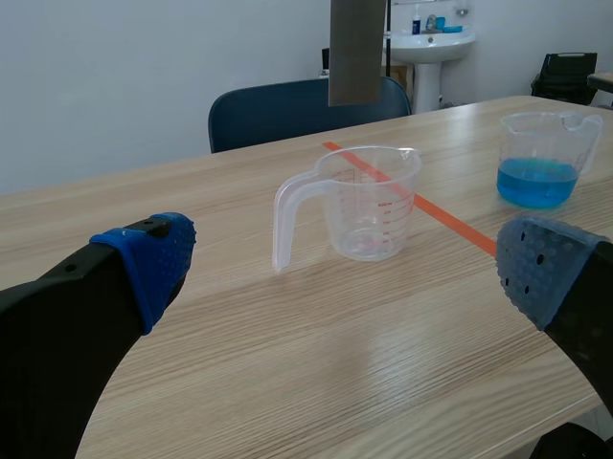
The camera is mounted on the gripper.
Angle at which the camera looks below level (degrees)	30°
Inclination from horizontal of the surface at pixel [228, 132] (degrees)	65°
